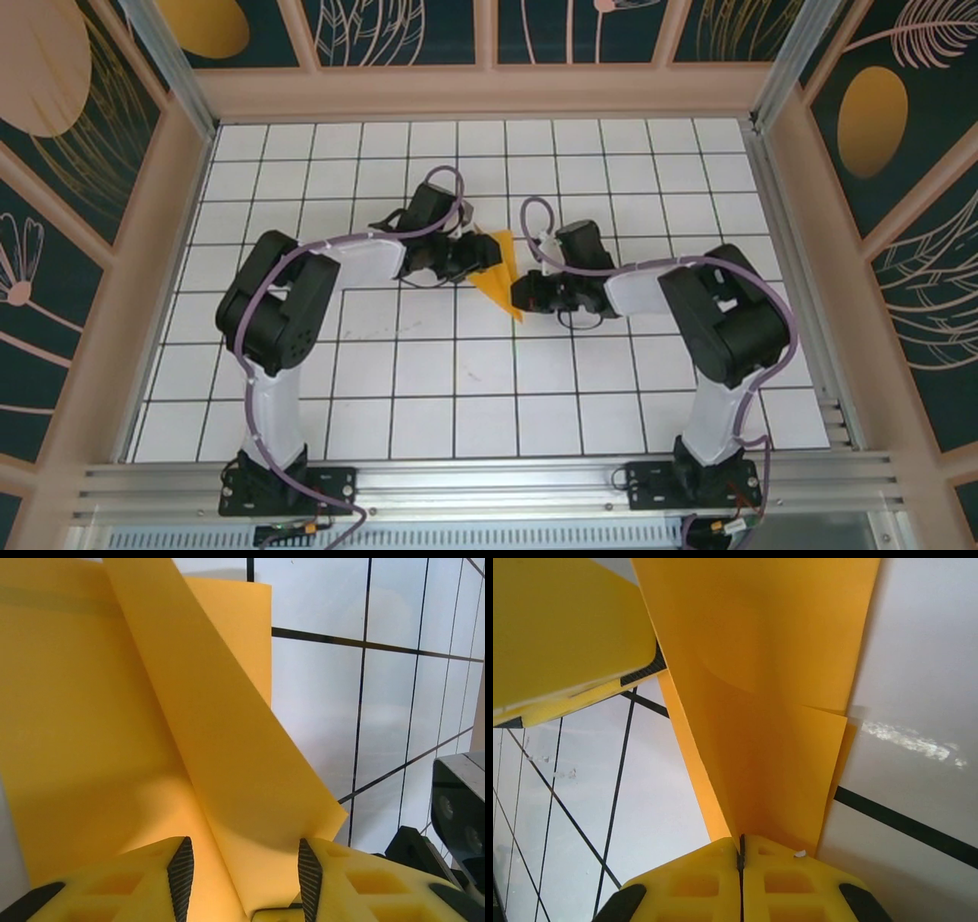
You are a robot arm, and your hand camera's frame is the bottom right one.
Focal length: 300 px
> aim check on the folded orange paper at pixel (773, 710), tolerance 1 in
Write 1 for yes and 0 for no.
0
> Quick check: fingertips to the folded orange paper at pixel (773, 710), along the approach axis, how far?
~16 mm
